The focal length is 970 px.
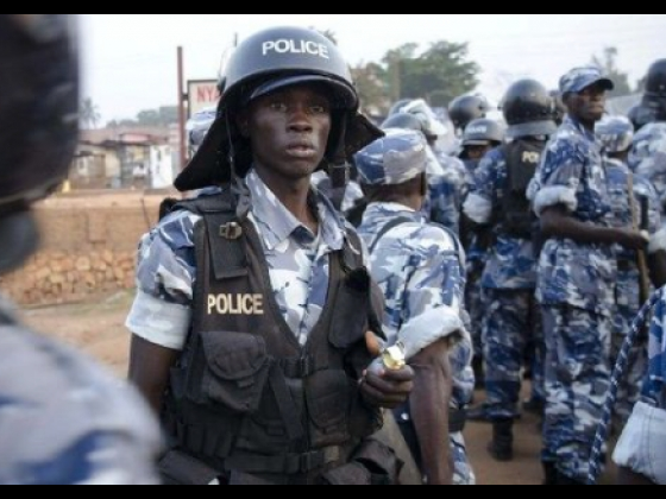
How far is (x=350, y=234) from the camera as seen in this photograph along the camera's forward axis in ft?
9.19

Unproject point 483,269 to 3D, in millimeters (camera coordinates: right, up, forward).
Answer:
(1110, -145, 7135)

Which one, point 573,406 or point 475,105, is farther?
point 475,105

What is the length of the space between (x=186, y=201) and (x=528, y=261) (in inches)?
160

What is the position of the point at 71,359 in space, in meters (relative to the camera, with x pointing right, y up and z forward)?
(-0.26, -0.11, 0.97)

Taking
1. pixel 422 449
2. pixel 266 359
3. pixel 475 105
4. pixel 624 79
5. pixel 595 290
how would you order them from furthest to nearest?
pixel 624 79
pixel 475 105
pixel 595 290
pixel 422 449
pixel 266 359

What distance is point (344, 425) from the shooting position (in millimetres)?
2578

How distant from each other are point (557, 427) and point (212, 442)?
3.30 metres

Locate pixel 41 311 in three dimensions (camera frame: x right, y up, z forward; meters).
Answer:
(-4.34, -0.93, 14.46)

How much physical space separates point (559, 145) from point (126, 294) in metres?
11.6

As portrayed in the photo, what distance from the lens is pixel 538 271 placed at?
222 inches

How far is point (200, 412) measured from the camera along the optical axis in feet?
8.19

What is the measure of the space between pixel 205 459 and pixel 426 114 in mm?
5977

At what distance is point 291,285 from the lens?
8.50ft

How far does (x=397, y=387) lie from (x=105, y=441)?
1668mm

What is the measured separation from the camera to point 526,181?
6.28 m

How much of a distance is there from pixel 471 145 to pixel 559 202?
9.61 ft

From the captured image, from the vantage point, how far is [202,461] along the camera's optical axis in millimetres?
2498

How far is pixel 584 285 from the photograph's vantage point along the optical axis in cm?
526

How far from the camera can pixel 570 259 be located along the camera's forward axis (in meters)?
5.29

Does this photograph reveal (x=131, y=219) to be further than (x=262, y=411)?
Yes

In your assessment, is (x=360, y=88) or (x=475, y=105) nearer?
(x=475, y=105)

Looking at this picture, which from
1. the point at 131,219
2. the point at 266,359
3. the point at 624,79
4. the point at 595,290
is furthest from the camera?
the point at 624,79
